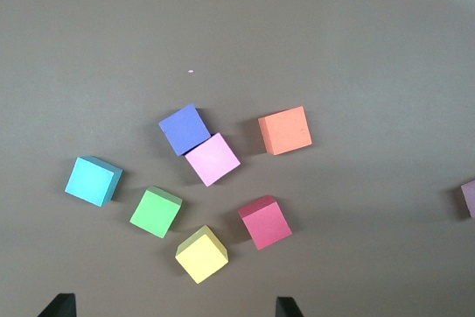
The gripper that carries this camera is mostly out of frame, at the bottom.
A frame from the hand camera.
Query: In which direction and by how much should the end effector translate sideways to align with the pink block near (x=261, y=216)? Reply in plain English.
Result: Approximately 11.1 centimetres right.
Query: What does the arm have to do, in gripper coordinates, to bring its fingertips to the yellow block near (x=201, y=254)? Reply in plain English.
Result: Measured from the fingertips in the gripper frame, the yellow block near (x=201, y=254) lies 1.6 centimetres right, 8.1 centimetres down and 37.5 centimetres forward.
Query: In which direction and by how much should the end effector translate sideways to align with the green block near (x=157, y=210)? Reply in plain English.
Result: Approximately 5.5 centimetres left.
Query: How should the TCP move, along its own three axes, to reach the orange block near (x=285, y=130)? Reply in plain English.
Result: Shift 14.3 centimetres right, 11.6 centimetres up and 36.3 centimetres forward.
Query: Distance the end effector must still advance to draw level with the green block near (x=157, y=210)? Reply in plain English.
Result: The green block near (x=157, y=210): 37.1 centimetres.
